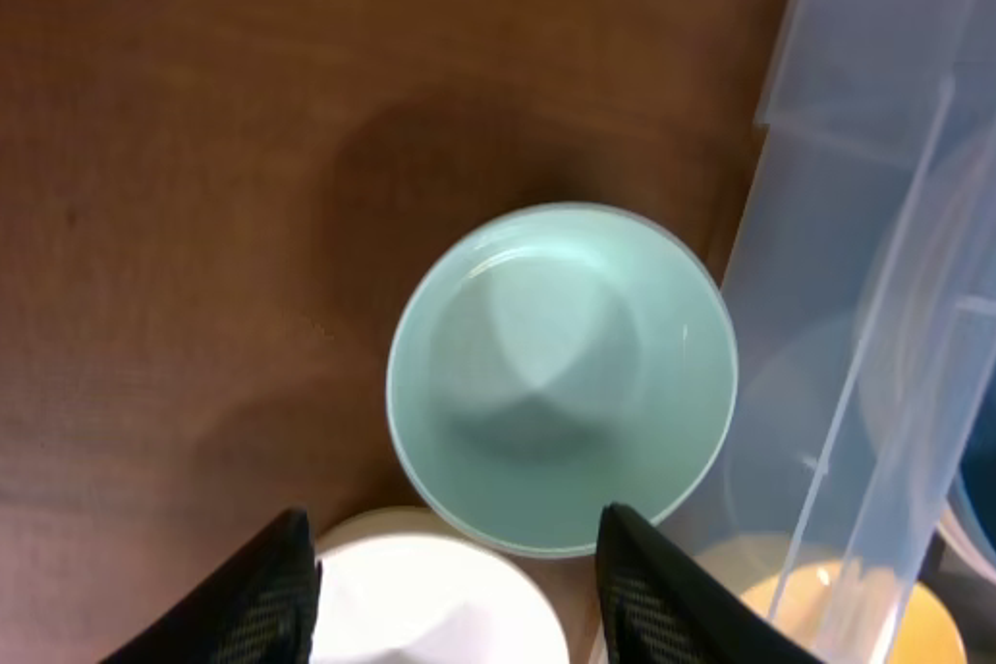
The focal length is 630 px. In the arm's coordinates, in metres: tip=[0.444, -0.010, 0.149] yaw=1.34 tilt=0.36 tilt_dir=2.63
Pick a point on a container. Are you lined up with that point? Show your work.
Container: at (921, 103)
Spot straight below the gripper: (421, 366)
Offset right in the image ≈ 0.207 m
Offset up in the image ≈ 0.107 m
Image right, in the arm's axes = (cos(yaw), sin(yaw)) = (cos(1.34), sin(1.34)) = (0.229, 0.973)
Image up, in the arm's axes = (-sin(yaw), cos(yaw)) = (-0.973, 0.229)
Move = offset right × image right + offset up × image up = 0.207 × (0.229, 0.973) + 0.107 × (-0.973, 0.229) = (-0.057, 0.226) m
Target = tip + move = (0.444, -0.010) + (-0.057, 0.226) = (0.387, 0.216) m
Distance to move = √((-0.057)² + 0.226²) = 0.233 m
Lined up (within 0.02 m)? 0.233 ≥ 0.02, so no
